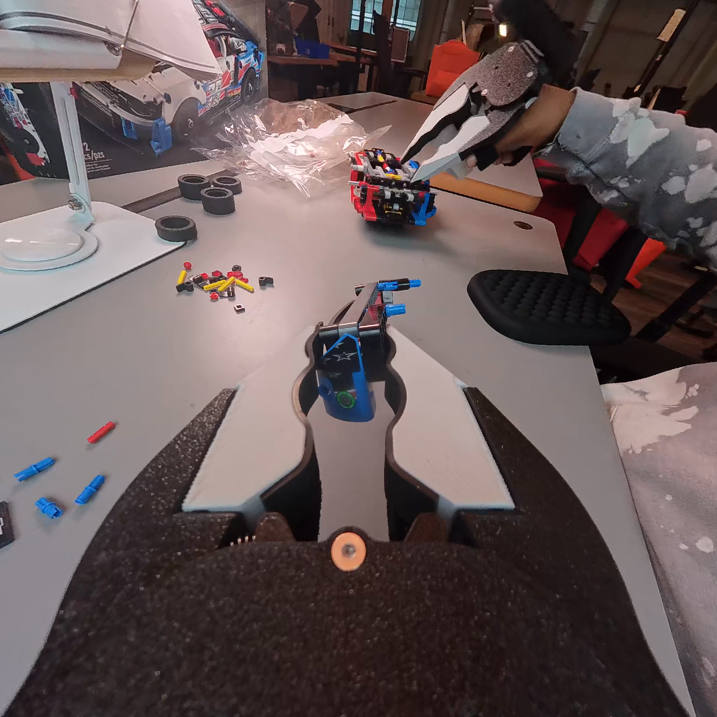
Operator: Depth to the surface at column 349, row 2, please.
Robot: 440.2 centimeters
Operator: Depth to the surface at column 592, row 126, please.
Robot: 33.1 centimeters
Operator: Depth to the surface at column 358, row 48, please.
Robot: 318.8 centimeters
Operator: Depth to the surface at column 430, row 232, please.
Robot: 49.1 centimeters
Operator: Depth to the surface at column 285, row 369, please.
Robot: 10.3 centimeters
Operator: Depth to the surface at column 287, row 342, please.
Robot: 27.5 centimeters
